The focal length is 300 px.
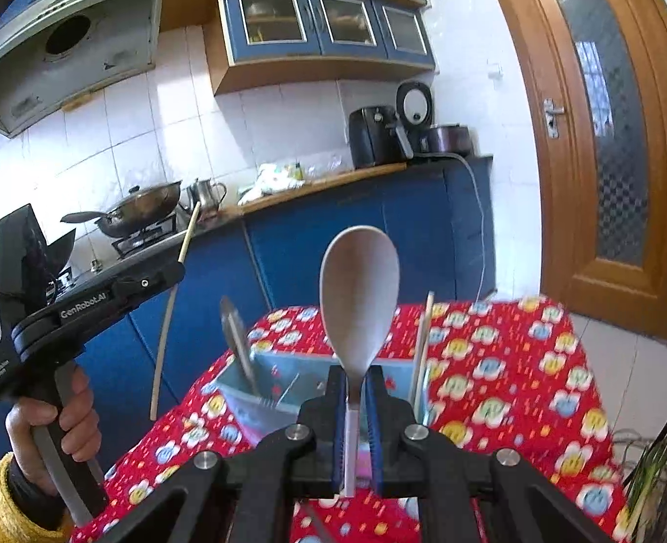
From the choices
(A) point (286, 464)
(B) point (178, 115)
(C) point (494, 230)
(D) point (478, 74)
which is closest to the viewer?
(A) point (286, 464)

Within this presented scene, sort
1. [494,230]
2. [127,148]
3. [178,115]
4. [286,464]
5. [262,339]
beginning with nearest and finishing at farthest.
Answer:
[286,464]
[262,339]
[127,148]
[178,115]
[494,230]

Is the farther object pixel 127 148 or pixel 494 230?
pixel 494 230

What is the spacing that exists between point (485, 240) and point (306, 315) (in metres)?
1.220

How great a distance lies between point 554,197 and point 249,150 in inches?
54.54

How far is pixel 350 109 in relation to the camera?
1424 millimetres

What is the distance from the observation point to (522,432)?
8.66 inches

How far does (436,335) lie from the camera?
413mm

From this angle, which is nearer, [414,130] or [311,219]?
[311,219]

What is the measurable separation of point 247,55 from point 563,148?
131.8 cm

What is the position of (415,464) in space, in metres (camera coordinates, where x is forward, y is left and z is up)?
(0.062, -0.020, -0.048)

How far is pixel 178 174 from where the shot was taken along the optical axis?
1.075m

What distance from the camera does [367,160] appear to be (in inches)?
48.61

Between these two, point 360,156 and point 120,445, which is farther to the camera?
point 360,156

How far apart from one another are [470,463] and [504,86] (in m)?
1.578

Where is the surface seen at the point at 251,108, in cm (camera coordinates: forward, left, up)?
(117.8, 37.7, 73.6)

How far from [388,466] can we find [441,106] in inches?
69.22

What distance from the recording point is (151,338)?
0.679 m

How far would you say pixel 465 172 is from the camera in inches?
48.44

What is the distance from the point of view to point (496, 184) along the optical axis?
1.343 m

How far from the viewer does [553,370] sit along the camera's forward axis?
277 mm

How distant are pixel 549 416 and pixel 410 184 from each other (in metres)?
0.971

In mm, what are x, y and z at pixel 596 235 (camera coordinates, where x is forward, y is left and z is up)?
(946, -1159, 195)
